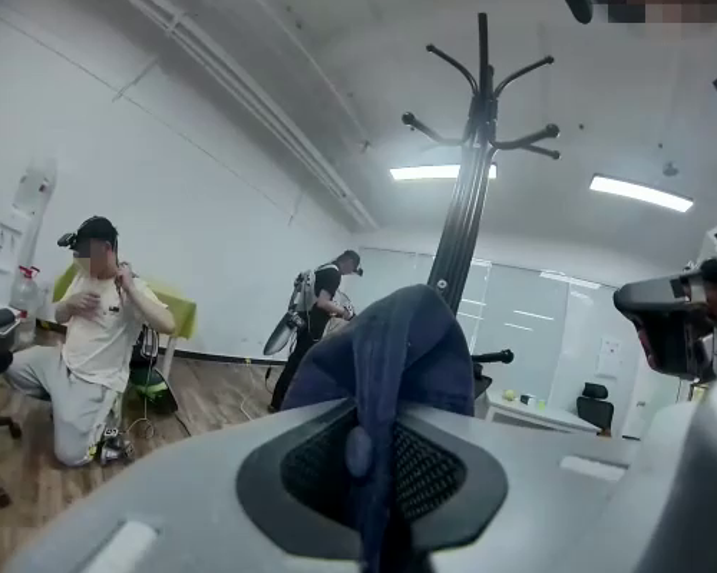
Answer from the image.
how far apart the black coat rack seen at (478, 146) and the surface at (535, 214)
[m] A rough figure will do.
~3.7 m
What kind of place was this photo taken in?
A white-walled office or workroom
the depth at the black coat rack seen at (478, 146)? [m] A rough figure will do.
~0.3 m
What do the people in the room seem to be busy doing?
Putting on or adjusting wearable gear
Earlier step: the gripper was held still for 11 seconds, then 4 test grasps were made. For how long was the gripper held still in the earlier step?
11 seconds
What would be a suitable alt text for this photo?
Two people with head-mounted gear in a white room, seen past a dark blue cap near a coat stand.
